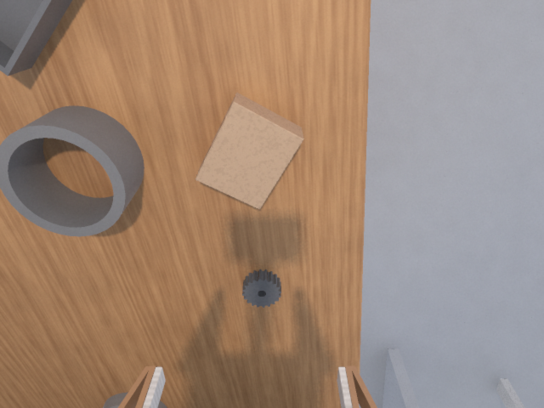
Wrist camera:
[INFO] the gear at (262, 288) distance from pixel (229, 86): 8 in.
[INFO] pixel (366, 376) distance from the box at (249, 151): 61 in.
[INFO] pixel (57, 202) distance from pixel (474, 149): 42 in.
[INFO] pixel (103, 337) distance from pixel (30, 147): 10 in.
[INFO] estimated depth of the gear at (262, 288): 15 in.
